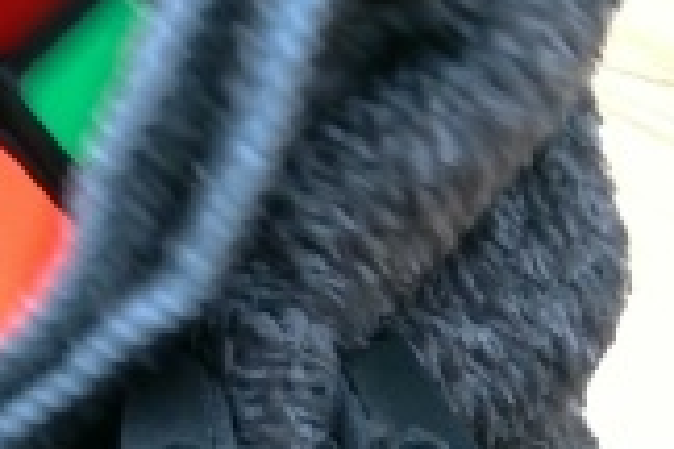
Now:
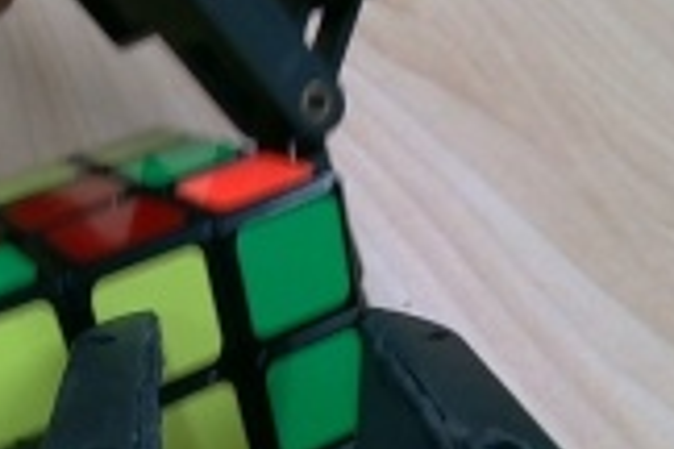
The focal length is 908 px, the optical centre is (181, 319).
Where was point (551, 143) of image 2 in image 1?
hidden
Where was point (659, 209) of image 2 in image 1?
hidden
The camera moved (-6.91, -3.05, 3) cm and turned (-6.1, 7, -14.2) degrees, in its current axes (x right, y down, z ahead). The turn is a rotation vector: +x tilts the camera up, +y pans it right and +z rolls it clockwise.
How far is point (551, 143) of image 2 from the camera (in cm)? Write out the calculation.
In image 1: hidden, so can't triangulate
Depth by eye ≈ 24.1 cm
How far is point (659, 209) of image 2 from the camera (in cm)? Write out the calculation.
In image 1: hidden, so can't triangulate
Depth by eye ≈ 23.1 cm
